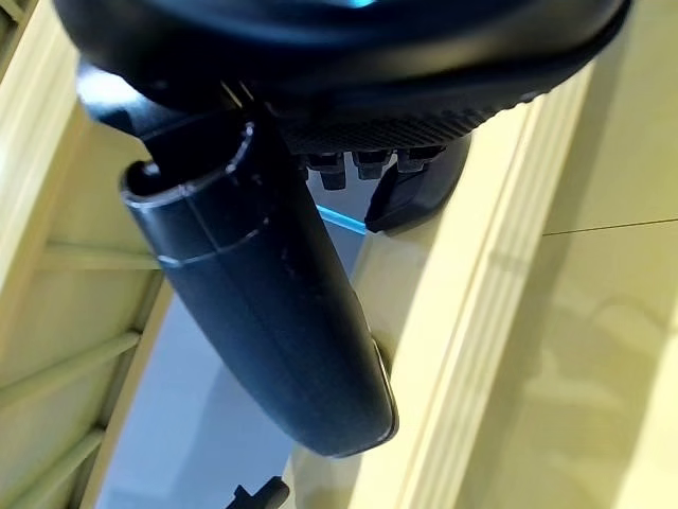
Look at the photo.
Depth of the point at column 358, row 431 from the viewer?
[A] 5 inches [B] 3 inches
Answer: B
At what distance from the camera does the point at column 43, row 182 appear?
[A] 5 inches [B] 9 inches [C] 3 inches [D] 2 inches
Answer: B
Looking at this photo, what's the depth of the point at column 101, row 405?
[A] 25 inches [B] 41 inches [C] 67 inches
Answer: A
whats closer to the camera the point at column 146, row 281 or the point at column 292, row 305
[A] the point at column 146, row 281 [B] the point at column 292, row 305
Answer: B
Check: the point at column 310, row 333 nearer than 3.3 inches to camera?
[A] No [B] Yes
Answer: B
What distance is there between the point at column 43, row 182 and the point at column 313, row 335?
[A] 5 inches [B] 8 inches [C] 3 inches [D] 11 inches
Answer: D
